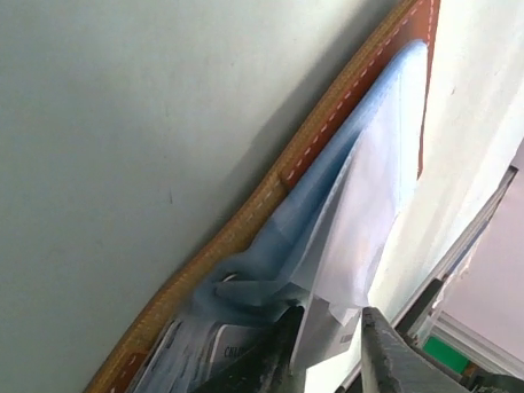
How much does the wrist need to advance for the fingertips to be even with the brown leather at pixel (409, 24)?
Looks like 2.8 centimeters.
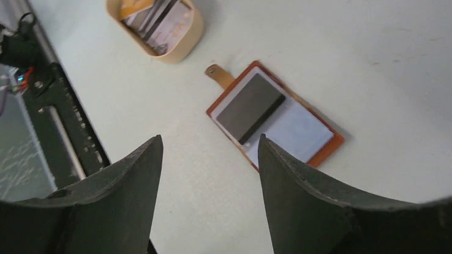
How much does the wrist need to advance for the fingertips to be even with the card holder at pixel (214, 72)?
Looks like 19.4 centimeters.
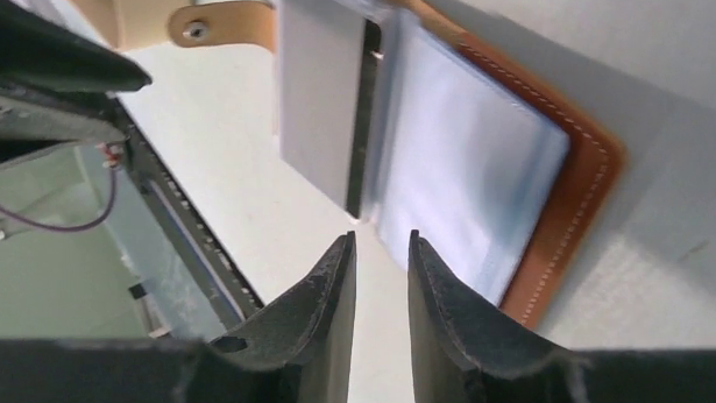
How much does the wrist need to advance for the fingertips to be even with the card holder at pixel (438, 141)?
Looks like 2.8 centimeters.
